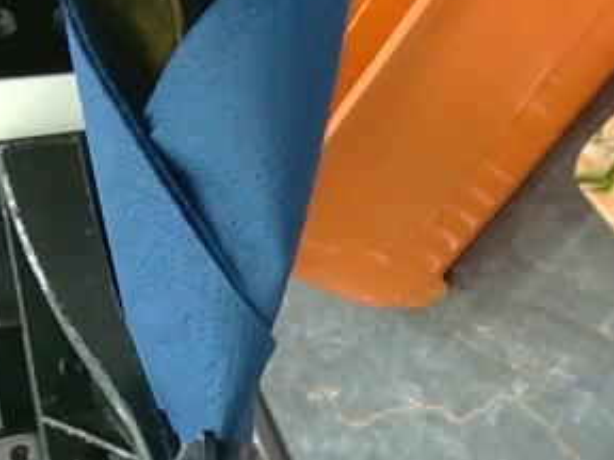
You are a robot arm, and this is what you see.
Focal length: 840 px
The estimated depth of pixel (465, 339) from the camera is 565 millimetres.
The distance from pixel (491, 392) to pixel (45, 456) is 358 millimetres.
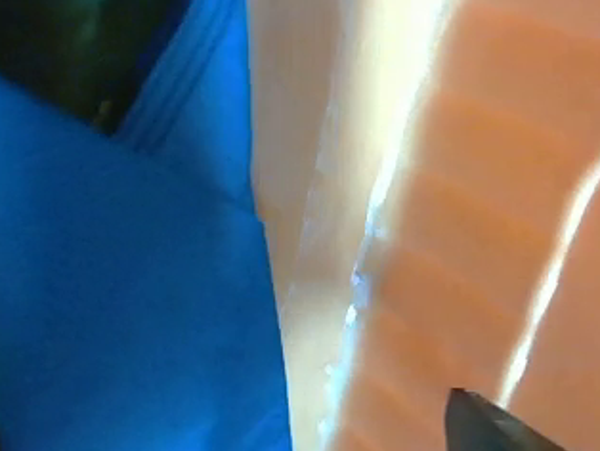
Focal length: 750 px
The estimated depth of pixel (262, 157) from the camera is 148 millimetres.
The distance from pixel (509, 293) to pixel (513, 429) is 32 millimetres.
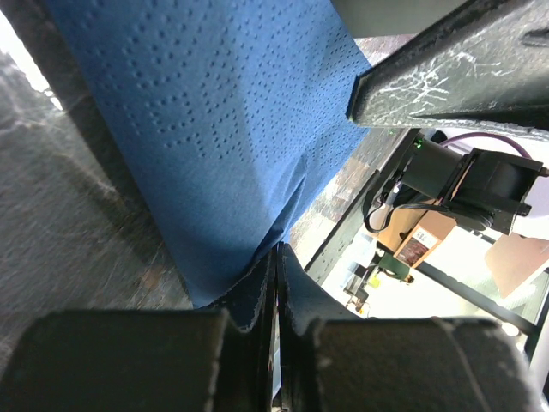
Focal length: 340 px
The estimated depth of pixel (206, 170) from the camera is 69 millimetres.
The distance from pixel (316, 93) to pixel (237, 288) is 58 millimetres.
